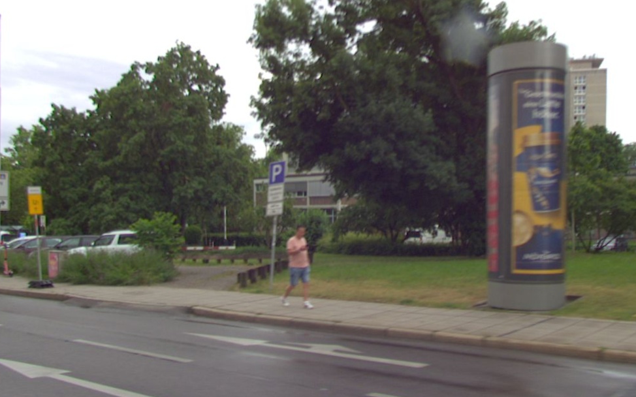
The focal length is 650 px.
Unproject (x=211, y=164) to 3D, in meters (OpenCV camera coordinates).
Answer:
(-9.77, -3.02, 59.59)

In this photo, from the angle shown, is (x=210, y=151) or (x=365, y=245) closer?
(x=365, y=245)

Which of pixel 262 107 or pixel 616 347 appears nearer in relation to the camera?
pixel 616 347

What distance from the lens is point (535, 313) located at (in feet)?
36.7

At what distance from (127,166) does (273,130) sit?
115 feet

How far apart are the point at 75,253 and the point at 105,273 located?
9.50ft

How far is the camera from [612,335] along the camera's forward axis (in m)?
9.01

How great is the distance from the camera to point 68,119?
61.3 meters

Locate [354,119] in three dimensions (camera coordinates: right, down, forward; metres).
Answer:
(1.28, -2.68, 22.84)

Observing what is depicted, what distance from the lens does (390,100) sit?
76.9ft

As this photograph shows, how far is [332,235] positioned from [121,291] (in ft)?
88.3

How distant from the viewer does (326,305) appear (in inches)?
523

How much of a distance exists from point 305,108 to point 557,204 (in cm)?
1309

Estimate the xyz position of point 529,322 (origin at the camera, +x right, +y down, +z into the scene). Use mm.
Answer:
(3338, 1913, 10209)

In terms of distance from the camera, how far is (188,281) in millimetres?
19992

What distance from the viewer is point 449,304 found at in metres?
12.6

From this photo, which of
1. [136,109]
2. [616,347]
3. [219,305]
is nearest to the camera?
[616,347]

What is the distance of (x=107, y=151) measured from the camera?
199ft

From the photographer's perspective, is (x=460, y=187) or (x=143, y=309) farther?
(x=460, y=187)

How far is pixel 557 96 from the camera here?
11.9m

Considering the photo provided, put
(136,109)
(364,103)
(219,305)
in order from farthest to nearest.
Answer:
(136,109)
(364,103)
(219,305)

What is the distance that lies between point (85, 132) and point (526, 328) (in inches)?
2390

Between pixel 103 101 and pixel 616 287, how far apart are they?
196ft
